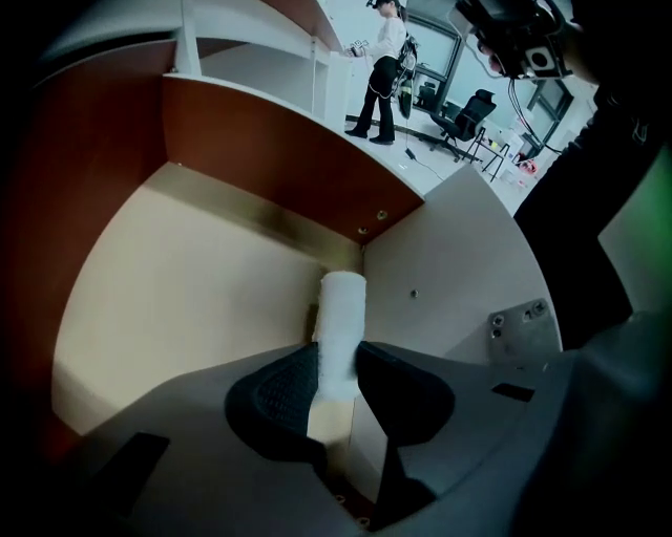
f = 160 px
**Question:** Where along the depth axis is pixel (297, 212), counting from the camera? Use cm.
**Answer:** 17.9 cm.

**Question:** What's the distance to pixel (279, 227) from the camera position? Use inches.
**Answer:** Roughly 6.5 in from the viewpoint.

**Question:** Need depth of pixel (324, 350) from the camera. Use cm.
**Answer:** The depth is 9.7 cm.

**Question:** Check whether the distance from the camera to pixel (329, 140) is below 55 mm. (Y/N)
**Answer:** N.

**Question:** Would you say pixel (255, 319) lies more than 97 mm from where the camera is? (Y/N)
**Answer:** Y.

